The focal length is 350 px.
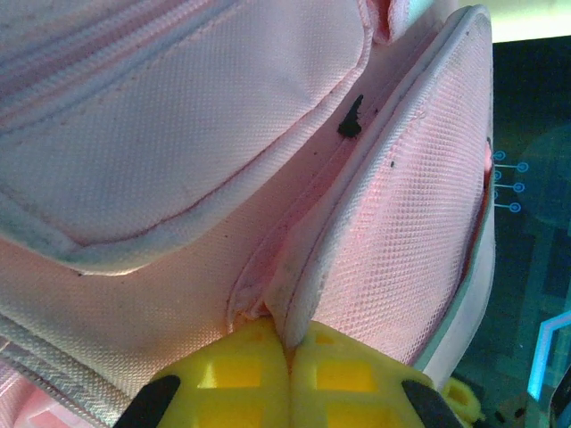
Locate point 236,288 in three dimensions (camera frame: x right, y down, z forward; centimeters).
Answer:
(-1.4, 2.1, 9.8)

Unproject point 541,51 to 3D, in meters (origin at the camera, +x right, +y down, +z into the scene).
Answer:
(0.450, -0.286, 0.606)

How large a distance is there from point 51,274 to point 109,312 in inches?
0.62

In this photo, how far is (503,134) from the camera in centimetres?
64.2

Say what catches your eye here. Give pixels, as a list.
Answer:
- pink mesh panel (401, 241)

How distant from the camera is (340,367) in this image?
0.234 feet

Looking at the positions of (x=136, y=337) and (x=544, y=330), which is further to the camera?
(x=544, y=330)

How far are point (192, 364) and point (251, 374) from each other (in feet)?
0.039

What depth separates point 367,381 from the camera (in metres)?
0.067

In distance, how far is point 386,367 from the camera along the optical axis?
2.63 inches

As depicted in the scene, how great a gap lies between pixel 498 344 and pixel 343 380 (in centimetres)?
72.7

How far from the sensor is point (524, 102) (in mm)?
621

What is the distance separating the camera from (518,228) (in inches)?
24.74

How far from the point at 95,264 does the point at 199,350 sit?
30mm

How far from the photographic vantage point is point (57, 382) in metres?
0.077

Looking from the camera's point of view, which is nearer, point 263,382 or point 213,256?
point 263,382

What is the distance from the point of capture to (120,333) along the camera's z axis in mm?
84

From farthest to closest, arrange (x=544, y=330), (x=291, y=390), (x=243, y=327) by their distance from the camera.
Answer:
1. (x=544, y=330)
2. (x=243, y=327)
3. (x=291, y=390)
